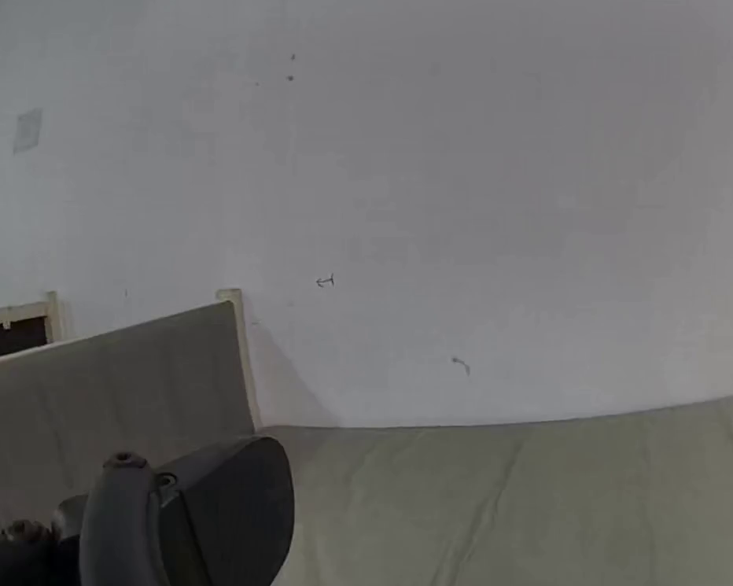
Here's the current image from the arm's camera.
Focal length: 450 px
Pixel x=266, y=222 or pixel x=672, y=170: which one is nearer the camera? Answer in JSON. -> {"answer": "pixel x=672, y=170"}
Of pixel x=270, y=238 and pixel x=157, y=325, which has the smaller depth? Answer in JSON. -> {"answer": "pixel x=157, y=325"}
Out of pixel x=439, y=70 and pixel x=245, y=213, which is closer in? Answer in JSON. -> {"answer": "pixel x=439, y=70"}
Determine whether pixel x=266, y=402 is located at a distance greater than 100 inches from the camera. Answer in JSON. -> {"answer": false}
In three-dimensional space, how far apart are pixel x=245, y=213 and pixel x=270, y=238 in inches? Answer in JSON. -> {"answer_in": 4.0}
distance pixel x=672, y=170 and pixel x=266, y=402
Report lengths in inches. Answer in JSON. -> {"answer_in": 49.6}
